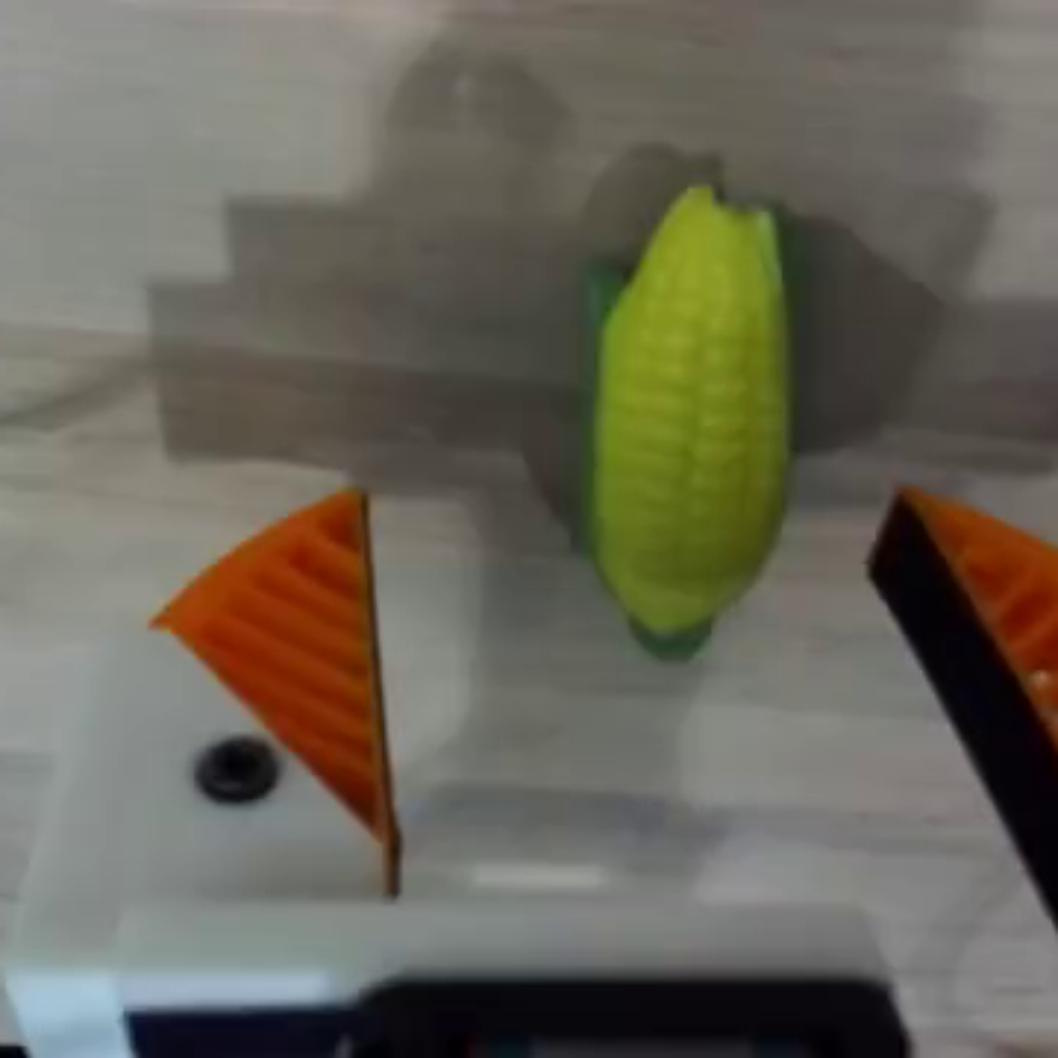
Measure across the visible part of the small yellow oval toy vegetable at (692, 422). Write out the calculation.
True size ≈ 3.0 cm
Edge pixels: (591, 420), (785, 425)
Size in the image = √((785 − 591)² + (425 − 420)²) = 194 px
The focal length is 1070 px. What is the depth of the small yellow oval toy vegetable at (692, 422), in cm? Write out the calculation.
Depth = focal length × true size / size in the image = 1070 × 3.0 / 194 = 16.5 cm
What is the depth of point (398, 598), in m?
0.231
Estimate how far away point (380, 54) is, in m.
0.165
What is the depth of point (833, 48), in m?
0.163
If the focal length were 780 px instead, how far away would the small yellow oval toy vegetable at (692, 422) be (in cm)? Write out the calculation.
Depth = focal length × true size / size in the image = 780 × 3.0 / 194 = 12.1 cm
